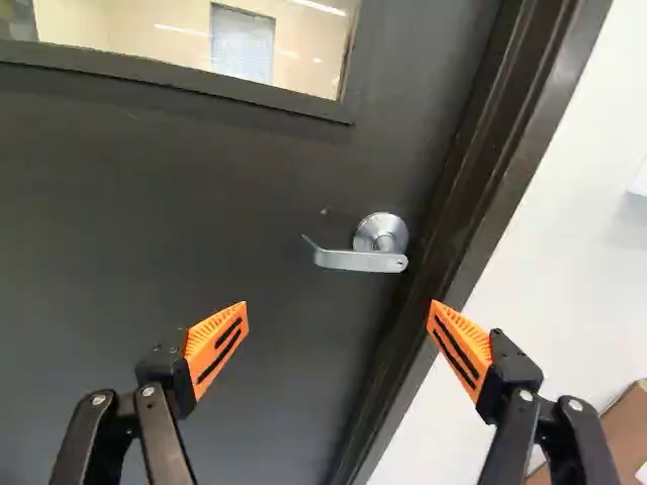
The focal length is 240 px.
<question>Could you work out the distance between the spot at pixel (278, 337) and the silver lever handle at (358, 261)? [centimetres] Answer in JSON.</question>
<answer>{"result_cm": 21.2}</answer>
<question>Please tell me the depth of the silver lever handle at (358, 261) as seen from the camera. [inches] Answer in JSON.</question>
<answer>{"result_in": 11.5}</answer>
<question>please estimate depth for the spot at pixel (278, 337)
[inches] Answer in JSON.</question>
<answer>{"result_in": 15.9}</answer>
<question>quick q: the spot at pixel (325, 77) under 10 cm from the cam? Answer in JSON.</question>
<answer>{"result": false}</answer>
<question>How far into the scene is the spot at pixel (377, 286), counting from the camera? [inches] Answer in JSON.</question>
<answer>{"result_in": 15.3}</answer>
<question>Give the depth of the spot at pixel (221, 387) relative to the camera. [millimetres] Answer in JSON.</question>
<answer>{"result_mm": 430}</answer>
